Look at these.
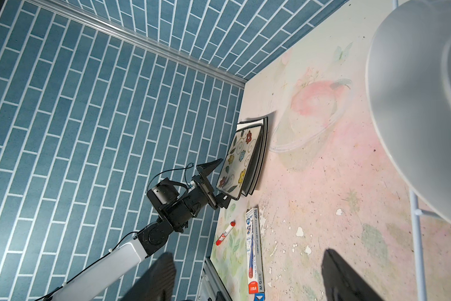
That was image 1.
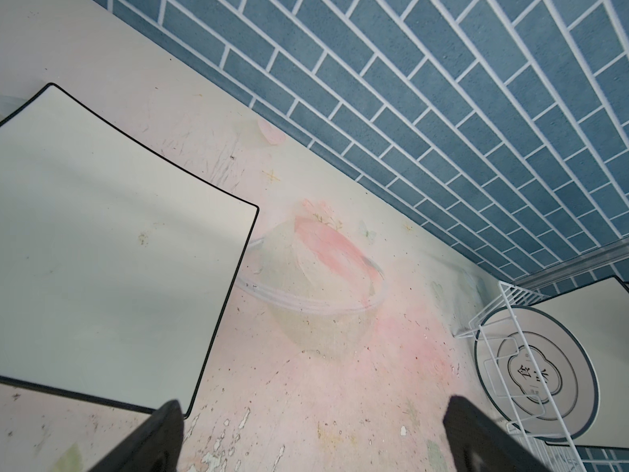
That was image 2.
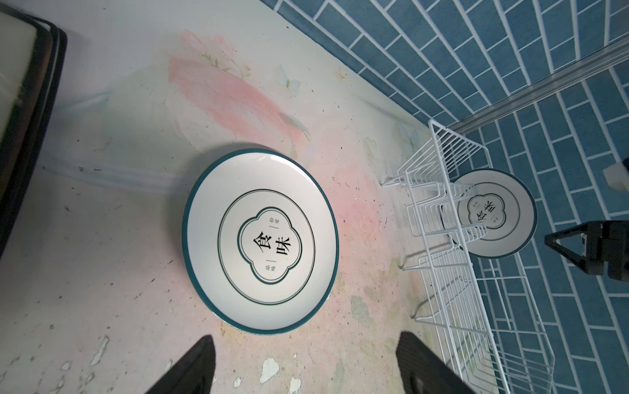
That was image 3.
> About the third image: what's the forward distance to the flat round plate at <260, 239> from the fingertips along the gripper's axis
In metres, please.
The axial distance from the jaws to the flat round plate at <260, 239> is 0.145 m.
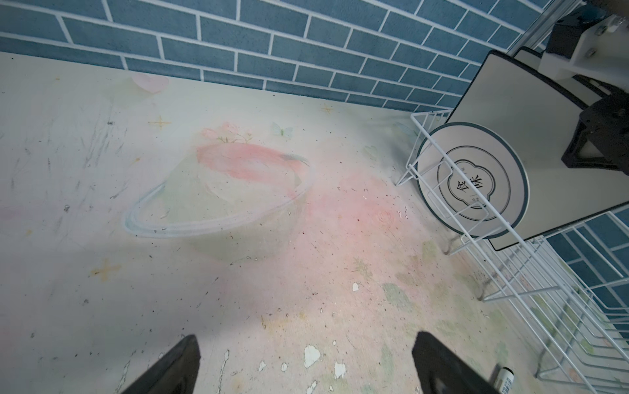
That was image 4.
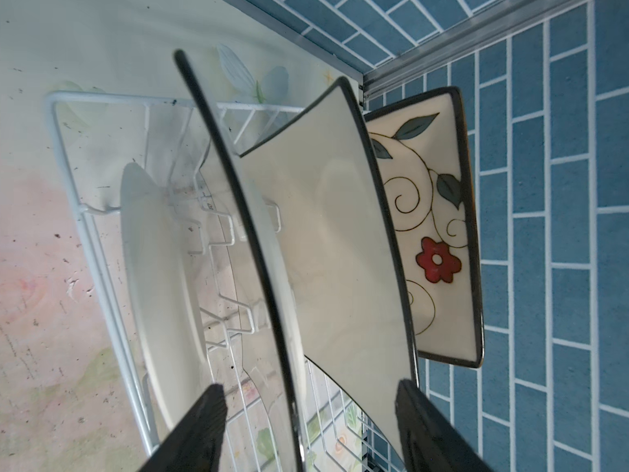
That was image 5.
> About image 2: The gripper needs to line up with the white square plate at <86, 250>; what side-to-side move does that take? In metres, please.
The horizontal offset in the image from the tool tip to the white square plate at <86, 250> is 0.191 m left.
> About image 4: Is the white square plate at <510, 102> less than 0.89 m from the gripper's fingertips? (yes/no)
yes
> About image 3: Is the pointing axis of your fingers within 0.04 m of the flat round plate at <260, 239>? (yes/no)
no
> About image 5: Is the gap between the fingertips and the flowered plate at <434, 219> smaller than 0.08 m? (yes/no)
no
